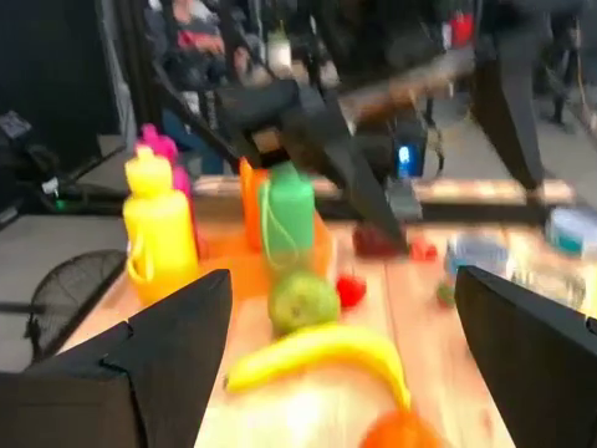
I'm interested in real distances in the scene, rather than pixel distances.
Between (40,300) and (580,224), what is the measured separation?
1.288 metres

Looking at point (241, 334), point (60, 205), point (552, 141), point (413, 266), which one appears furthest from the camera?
point (552, 141)

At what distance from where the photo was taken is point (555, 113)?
405.3cm

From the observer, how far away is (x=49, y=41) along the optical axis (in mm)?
2883

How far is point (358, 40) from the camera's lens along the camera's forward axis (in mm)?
199

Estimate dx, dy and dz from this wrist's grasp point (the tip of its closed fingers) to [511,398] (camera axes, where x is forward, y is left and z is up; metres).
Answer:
(-0.027, -0.029, -0.019)

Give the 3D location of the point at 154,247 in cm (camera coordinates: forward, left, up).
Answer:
(45.5, 15.8, -2.5)

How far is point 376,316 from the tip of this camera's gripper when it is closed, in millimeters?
397

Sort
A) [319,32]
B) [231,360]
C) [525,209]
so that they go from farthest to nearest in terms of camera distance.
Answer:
1. [525,209]
2. [231,360]
3. [319,32]

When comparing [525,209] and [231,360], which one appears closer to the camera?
[231,360]

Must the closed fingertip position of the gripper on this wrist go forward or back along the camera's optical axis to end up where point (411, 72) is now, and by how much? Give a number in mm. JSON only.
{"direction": "forward", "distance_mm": 93}

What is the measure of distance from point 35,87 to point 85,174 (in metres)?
0.669

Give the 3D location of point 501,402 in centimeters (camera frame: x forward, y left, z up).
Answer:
(8.5, -4.4, -3.9)

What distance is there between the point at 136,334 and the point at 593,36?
5.303 meters

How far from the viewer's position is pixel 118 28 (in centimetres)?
57.2

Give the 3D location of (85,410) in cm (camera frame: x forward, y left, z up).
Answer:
(5.1, 2.6, -2.3)

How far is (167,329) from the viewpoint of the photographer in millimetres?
73

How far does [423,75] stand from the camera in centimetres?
20.2

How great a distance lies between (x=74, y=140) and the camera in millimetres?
3205

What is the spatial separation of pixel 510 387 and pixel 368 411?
0.326 metres

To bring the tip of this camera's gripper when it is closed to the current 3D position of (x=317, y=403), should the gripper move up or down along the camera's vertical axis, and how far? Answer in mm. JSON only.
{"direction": "down", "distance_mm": 154}

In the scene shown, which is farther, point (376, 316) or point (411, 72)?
point (376, 316)

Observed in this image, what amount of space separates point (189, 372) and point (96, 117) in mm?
3842

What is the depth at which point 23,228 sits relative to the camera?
98.26 inches

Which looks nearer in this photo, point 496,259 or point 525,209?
point 496,259

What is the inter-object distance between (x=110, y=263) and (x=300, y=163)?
104.9 centimetres

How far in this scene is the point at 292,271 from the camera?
50.4 centimetres
